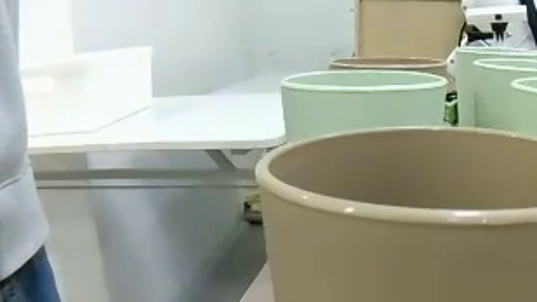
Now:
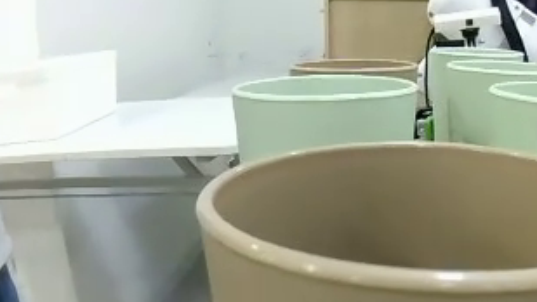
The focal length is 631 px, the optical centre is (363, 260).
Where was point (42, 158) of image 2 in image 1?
[77, 149]
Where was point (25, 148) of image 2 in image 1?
[60, 140]
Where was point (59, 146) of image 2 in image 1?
[95, 138]
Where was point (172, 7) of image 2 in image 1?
[205, 5]
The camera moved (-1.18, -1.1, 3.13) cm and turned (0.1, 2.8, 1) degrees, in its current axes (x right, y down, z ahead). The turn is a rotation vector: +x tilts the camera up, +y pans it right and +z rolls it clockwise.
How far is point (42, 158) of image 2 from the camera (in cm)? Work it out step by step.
Same point in image 1: (77, 149)
Lens distortion: too large to triangulate
Estimated depth ≈ 100.0 cm
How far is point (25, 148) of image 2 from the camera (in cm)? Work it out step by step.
Same point in image 1: (60, 140)
Lens distortion: too large to triangulate
Estimated depth ≈ 103.8 cm
